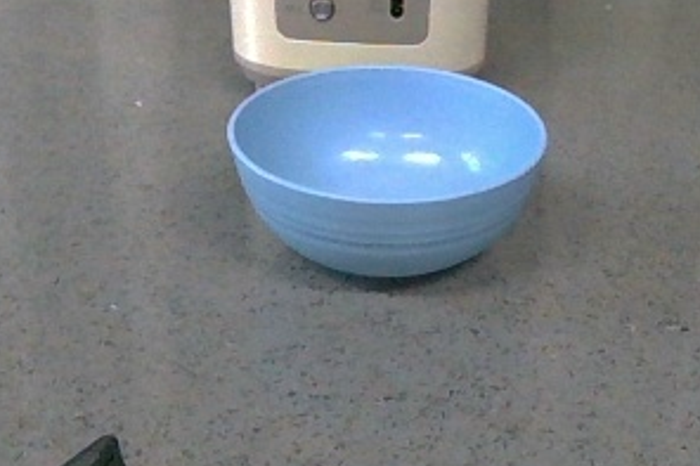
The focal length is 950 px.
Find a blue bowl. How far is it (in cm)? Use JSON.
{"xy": [386, 171], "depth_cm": 45.2}
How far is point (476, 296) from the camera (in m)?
0.39
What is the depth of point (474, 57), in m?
0.54
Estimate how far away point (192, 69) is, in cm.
60.7
